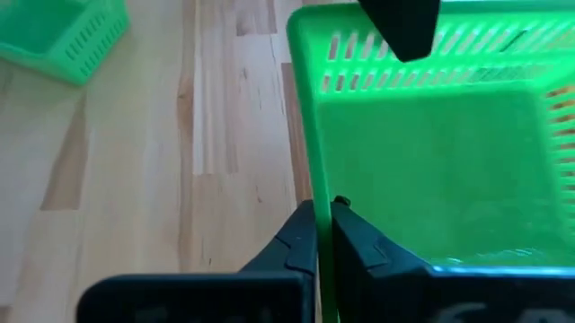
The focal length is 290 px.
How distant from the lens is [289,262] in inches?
2.44

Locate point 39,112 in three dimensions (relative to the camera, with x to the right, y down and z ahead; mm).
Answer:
(-238, -47, 270)

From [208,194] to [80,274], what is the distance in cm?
11.3

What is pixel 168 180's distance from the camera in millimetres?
251

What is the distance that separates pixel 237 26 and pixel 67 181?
22.1 cm

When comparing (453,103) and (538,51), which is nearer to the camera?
(538,51)

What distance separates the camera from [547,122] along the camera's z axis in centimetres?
18.3

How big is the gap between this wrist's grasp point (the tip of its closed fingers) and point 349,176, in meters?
0.062

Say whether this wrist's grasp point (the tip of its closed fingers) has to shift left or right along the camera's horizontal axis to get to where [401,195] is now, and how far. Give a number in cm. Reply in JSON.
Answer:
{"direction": "right", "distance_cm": 5.1}

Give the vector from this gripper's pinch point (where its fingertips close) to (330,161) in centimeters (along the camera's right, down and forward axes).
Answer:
(1.0, -1.9, 5.8)

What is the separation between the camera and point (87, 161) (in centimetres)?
25.5

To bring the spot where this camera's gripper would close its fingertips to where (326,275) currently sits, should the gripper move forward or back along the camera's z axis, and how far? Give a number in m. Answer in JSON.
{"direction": "back", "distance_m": 0.023}

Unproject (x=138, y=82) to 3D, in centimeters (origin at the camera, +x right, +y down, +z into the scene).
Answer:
(-15.3, -8.0, 28.6)

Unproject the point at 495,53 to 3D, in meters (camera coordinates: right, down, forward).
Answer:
(0.103, -0.056, 0.147)

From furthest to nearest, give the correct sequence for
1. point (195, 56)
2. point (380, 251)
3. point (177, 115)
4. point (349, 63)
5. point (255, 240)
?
point (195, 56) → point (177, 115) → point (255, 240) → point (349, 63) → point (380, 251)

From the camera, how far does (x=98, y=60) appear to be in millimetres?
291

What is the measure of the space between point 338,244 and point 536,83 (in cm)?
18.9

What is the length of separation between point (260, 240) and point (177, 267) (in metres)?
0.068

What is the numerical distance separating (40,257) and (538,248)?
13.61 inches

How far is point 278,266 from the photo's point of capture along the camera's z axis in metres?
0.060

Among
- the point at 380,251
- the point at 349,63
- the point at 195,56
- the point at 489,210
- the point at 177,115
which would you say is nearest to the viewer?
the point at 380,251

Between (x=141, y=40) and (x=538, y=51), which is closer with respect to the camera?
(x=538, y=51)

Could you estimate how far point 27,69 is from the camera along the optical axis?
0.285m

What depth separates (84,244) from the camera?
0.230 meters

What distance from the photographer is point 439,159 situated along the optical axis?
173 millimetres

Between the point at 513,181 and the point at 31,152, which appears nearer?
the point at 513,181

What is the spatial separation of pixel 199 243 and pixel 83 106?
0.579ft
